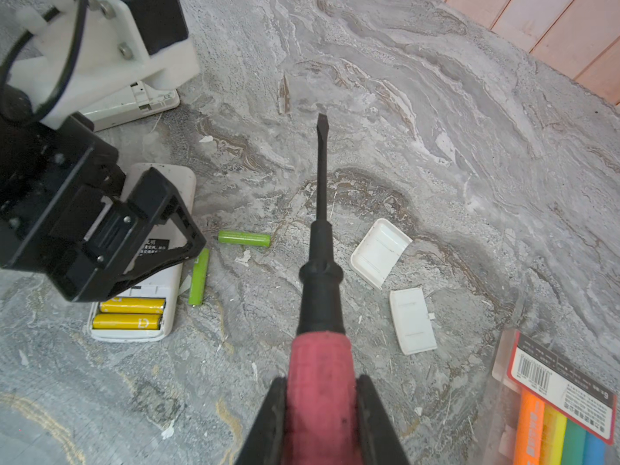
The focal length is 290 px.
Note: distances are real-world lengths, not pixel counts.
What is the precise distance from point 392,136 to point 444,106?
0.279 ft

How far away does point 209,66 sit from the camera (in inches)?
12.36

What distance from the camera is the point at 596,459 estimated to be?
21.7cm

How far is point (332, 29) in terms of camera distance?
35.6cm

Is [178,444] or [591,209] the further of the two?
[591,209]

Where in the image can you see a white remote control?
(138, 287)

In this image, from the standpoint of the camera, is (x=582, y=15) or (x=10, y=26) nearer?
(x=10, y=26)

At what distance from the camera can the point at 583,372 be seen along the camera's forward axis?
23.6 cm

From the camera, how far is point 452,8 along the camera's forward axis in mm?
402

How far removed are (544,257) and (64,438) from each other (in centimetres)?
41.9

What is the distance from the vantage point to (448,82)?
352 mm

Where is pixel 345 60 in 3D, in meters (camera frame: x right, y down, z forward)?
(0.043, -0.192, 0.342)

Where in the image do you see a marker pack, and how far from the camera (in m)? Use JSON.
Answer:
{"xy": [555, 422], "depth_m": 0.221}

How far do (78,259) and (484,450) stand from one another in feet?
0.973

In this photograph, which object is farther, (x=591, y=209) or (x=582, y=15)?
(x=582, y=15)

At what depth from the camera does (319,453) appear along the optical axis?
0.072 m

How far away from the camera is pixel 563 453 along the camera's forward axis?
0.215 metres

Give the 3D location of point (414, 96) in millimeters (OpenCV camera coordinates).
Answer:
(123, -151, 336)

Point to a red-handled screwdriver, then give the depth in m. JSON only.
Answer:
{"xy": [319, 404], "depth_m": 0.077}

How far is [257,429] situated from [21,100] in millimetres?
166
